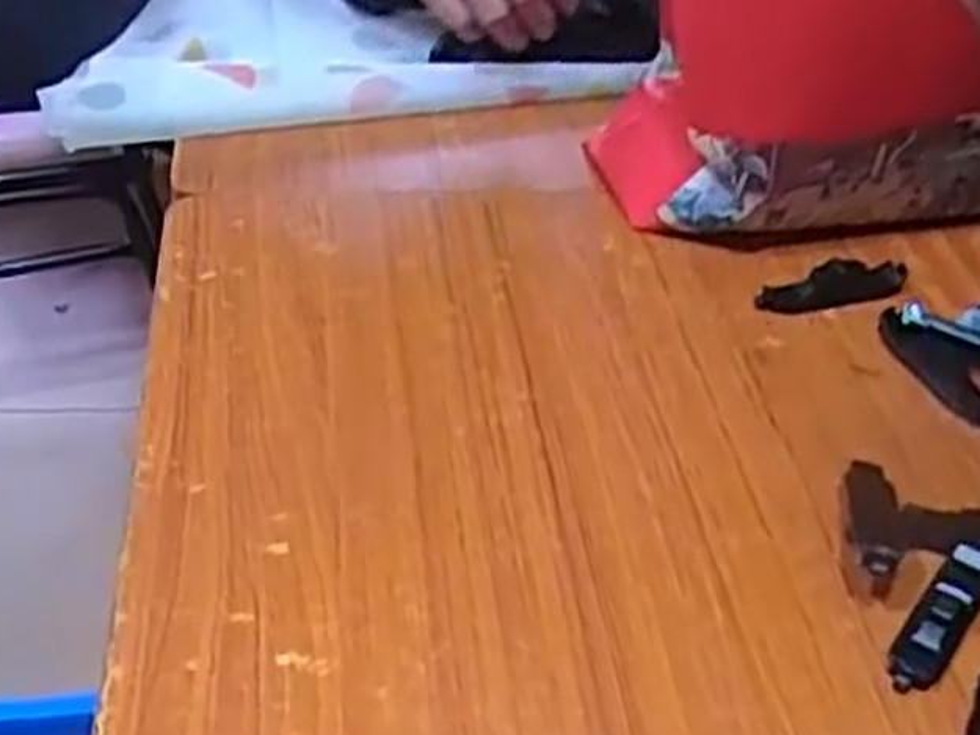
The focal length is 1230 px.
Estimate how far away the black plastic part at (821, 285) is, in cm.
64.0
